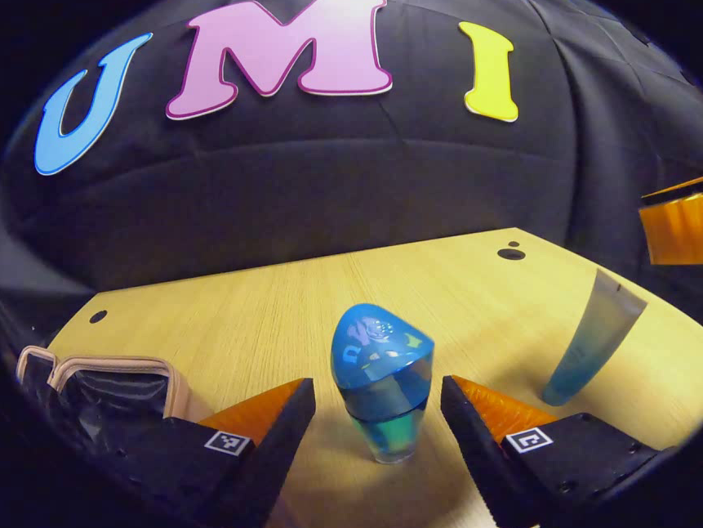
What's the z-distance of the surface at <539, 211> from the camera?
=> 50.9 cm, roughly.
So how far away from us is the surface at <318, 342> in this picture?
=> Estimated at 27.8 cm.
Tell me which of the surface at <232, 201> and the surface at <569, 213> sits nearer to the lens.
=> The surface at <232, 201> is the nearer one.
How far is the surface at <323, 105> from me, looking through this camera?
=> The depth is 32.2 cm.
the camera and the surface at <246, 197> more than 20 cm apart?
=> yes
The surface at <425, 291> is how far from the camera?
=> The depth is 35.3 cm.
